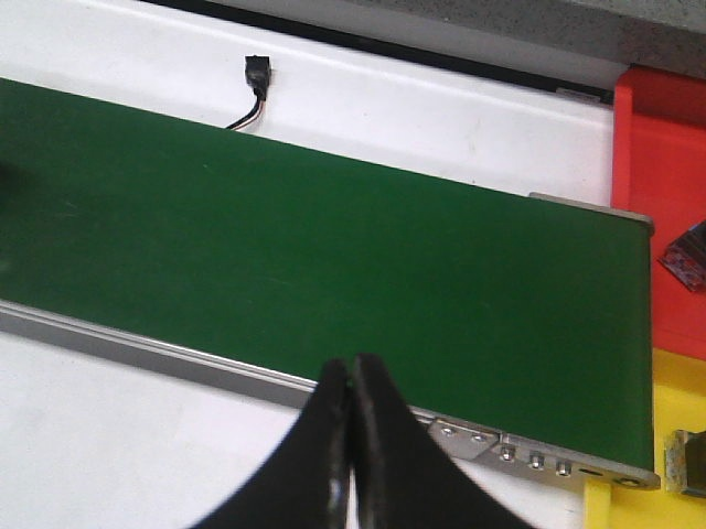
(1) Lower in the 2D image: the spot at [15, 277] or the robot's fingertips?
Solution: the robot's fingertips
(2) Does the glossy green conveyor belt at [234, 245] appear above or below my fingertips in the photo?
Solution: above
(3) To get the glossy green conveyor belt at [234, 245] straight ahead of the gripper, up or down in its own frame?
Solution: down
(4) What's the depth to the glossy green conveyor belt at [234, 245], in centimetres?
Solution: 32
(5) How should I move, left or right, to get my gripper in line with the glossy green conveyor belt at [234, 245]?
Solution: left
